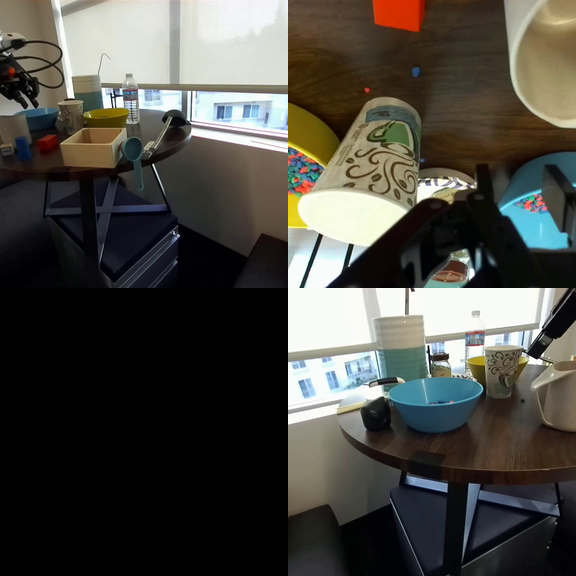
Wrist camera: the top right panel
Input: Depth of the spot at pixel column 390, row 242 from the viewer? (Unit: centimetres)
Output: I'd estimate 9.9 cm.
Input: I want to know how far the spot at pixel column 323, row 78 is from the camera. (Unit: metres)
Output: Around 0.277 m.
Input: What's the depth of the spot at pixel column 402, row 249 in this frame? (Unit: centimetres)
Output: Estimated at 9.6 cm.
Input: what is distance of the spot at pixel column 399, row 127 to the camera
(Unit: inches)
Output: It's roughly 9.8 in from the lens.
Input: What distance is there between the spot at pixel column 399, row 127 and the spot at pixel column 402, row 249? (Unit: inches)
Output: The distance is about 6.4 in.
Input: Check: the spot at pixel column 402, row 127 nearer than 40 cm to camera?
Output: yes
